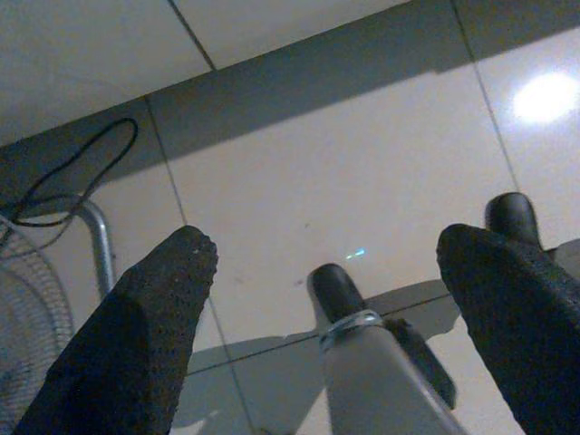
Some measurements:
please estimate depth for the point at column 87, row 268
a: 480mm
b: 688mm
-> b
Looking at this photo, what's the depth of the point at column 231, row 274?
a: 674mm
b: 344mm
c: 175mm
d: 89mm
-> a
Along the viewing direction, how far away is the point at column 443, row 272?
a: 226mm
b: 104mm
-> b
